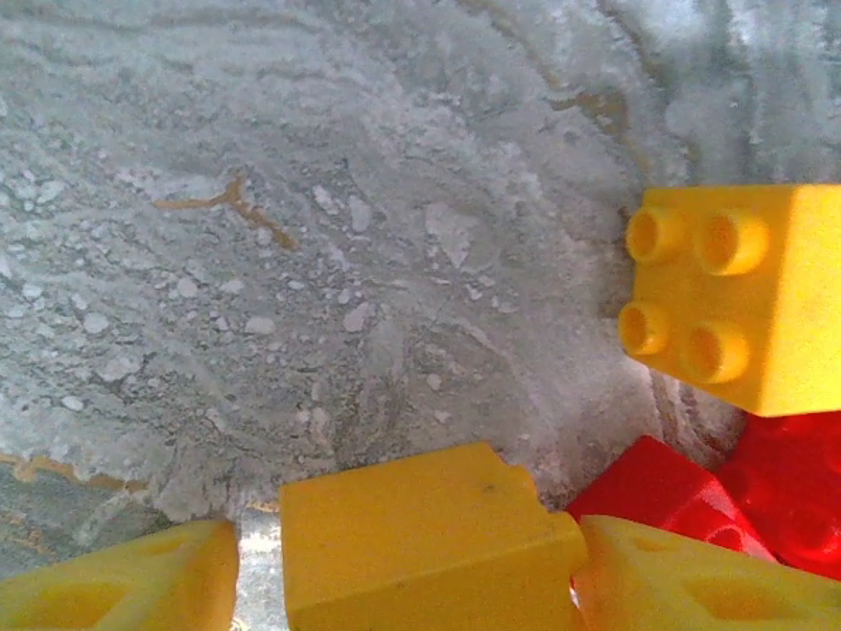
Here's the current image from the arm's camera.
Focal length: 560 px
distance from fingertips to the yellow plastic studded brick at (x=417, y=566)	0.02 meters
